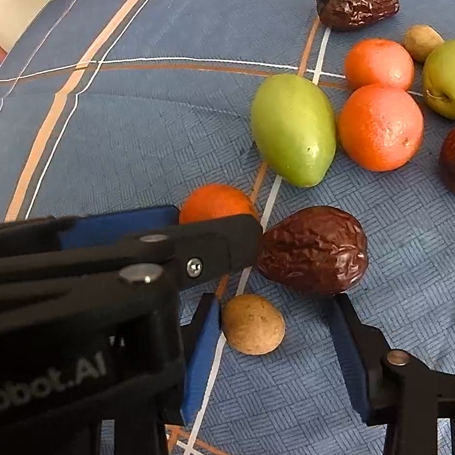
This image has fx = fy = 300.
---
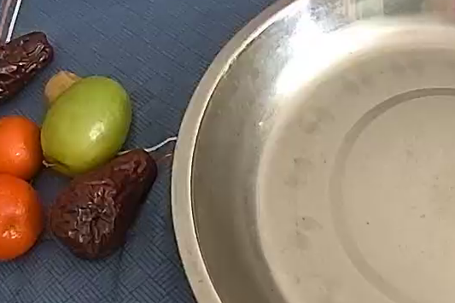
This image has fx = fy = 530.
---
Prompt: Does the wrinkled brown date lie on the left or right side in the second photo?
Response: left

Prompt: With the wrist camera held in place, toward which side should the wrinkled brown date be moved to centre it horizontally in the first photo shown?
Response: left

